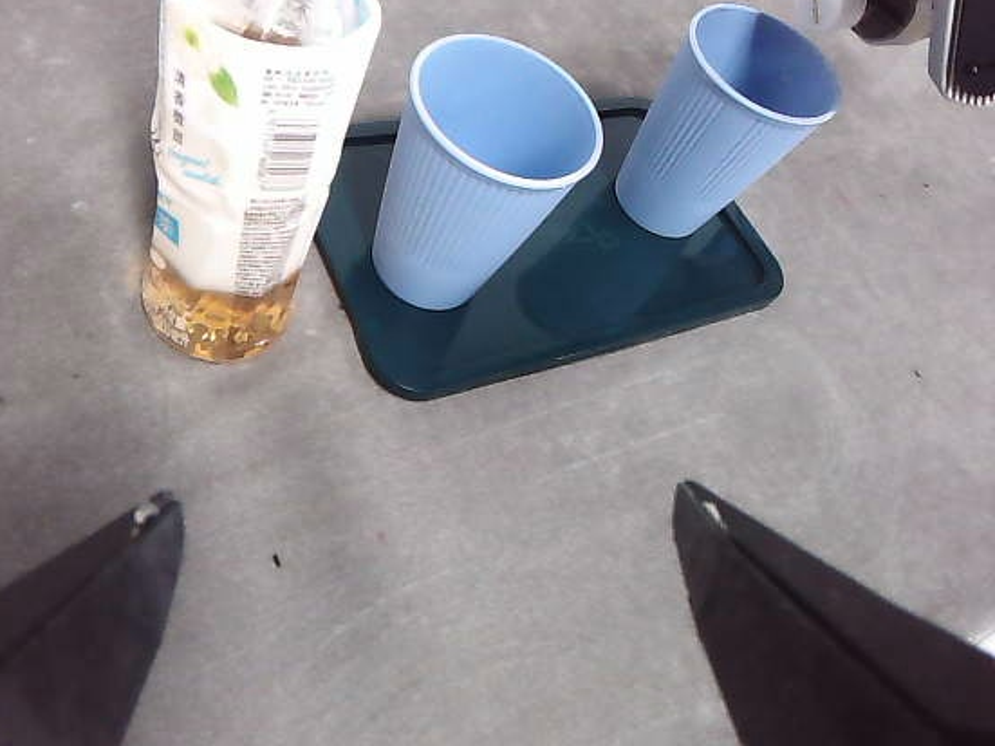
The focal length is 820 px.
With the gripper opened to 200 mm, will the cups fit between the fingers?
Yes
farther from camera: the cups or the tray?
tray
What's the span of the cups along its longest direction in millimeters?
118
